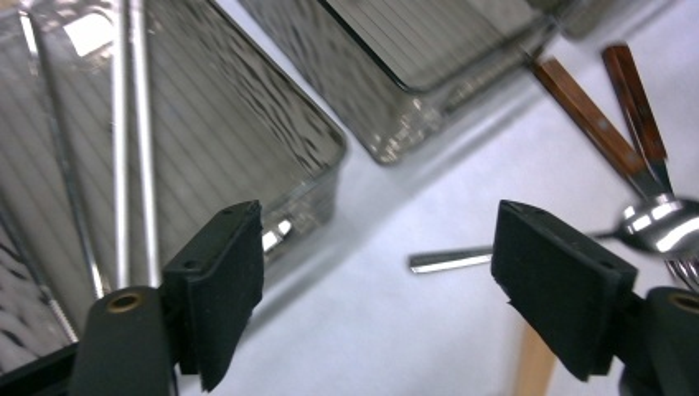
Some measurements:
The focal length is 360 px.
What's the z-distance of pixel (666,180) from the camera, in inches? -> 9.1
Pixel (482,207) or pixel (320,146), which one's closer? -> pixel (320,146)
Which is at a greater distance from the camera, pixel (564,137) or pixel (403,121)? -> pixel (564,137)
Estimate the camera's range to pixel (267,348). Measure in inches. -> 7.2
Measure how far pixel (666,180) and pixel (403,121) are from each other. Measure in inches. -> 7.5
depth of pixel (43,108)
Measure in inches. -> 8.7
